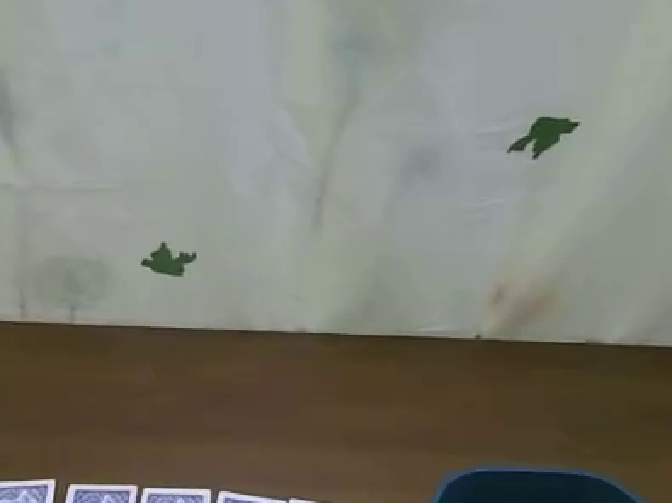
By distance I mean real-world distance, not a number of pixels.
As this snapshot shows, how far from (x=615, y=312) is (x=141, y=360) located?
469 millimetres

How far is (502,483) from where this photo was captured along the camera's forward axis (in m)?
0.599

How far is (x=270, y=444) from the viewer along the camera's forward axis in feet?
2.334

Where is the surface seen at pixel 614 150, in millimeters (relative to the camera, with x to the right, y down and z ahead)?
(220, -87, 684)

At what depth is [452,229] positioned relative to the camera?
72.6cm

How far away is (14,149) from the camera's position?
25.35 inches

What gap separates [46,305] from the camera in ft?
2.551

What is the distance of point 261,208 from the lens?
702 millimetres

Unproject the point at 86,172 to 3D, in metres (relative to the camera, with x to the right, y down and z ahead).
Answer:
(-0.207, -0.072, 0.668)

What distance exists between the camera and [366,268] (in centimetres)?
75.7

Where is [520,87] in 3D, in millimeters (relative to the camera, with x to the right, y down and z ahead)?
(132, -131, 621)

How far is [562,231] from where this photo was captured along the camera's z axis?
29.19 inches

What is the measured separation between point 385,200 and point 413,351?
0.685ft

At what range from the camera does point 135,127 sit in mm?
636
